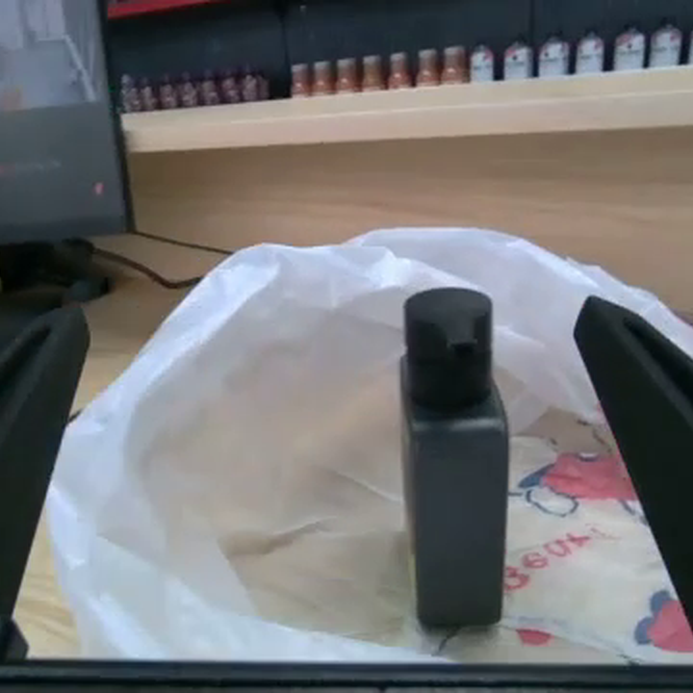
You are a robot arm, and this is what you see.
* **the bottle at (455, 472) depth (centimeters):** 22.9
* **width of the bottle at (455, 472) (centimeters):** 3.7
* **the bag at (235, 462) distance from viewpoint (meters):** 0.311
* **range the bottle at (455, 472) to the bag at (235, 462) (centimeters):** 12.0
